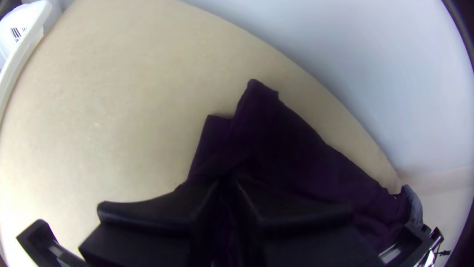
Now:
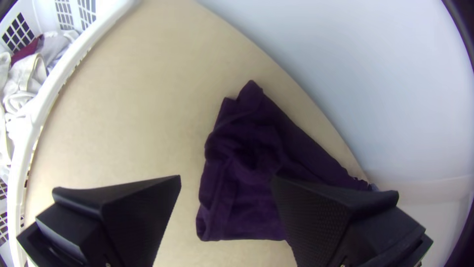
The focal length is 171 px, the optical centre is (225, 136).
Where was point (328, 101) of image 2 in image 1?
[357, 94]
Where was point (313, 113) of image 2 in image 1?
[346, 119]
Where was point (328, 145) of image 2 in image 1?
[367, 161]
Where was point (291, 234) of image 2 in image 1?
on the gripper
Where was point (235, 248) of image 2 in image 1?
out of view
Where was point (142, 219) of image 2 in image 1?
on the gripper
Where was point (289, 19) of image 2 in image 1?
out of view
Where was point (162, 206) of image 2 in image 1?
on the gripper
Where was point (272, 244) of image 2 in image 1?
out of view
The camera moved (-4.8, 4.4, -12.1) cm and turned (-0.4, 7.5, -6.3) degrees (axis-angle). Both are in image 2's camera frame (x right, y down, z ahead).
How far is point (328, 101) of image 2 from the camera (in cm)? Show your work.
Match in image 1: (357, 94)
Lens distortion: too large to triangulate
Depth ≈ 45.5 cm
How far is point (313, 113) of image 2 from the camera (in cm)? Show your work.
Match in image 1: (346, 119)
Lens distortion: too large to triangulate
Depth ≈ 34.3 cm
